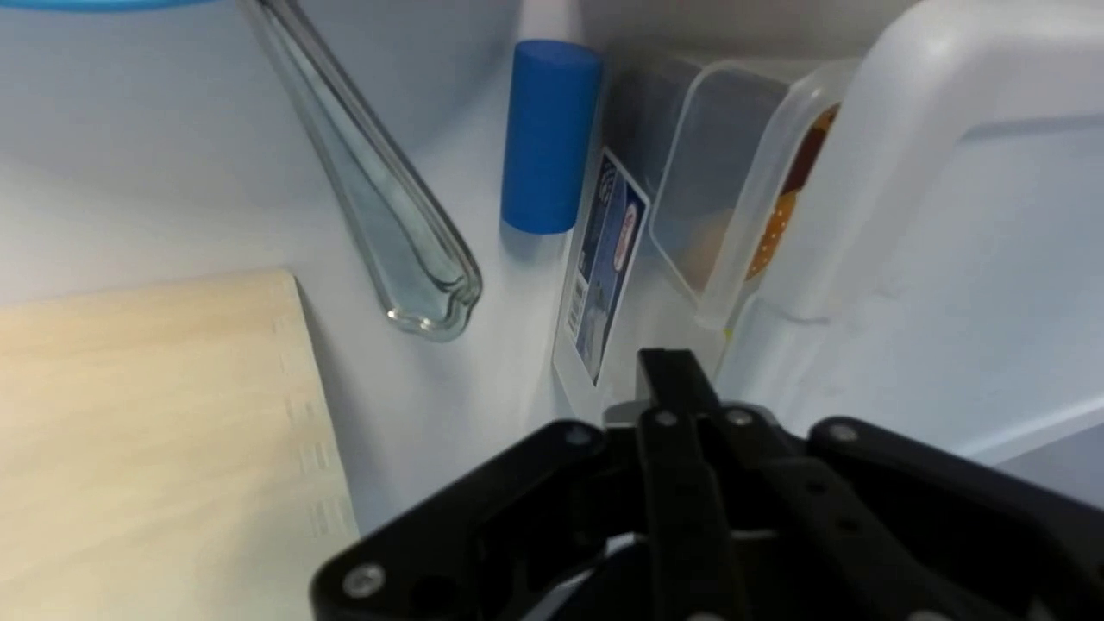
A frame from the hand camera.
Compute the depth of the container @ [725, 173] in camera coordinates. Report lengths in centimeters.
16.7 centimeters from the camera.
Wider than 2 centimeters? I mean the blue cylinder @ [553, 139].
Yes.
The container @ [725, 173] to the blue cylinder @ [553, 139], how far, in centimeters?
Close to 7.4 centimeters.
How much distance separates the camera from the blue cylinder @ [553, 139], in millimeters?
Roughly 220 millimeters from the viewpoint.
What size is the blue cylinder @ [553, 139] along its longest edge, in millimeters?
It measures roughly 69 millimeters.
